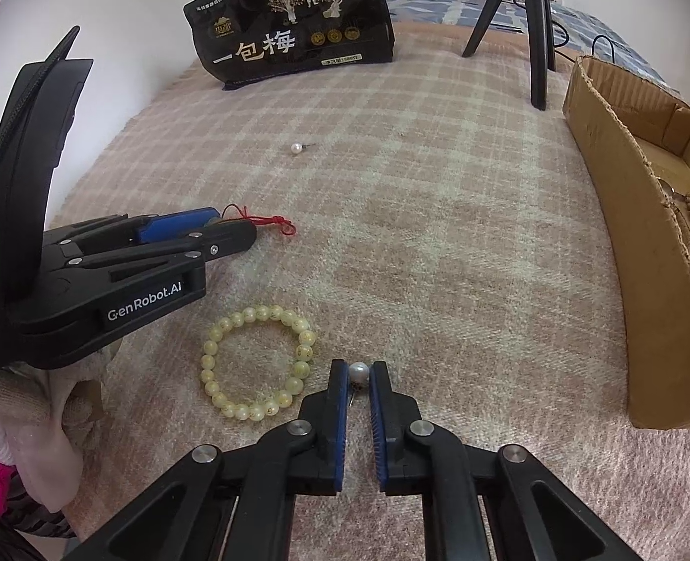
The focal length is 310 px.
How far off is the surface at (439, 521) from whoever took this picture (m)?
0.042 m from the camera.

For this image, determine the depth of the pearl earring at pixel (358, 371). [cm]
The pearl earring at pixel (358, 371) sits about 12.2 cm away.

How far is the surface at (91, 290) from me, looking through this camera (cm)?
About 7.4 cm.

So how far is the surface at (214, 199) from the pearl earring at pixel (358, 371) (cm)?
Looks like 16.3 cm.

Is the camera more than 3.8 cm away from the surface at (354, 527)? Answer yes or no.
yes

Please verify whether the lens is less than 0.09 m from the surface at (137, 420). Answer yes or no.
no

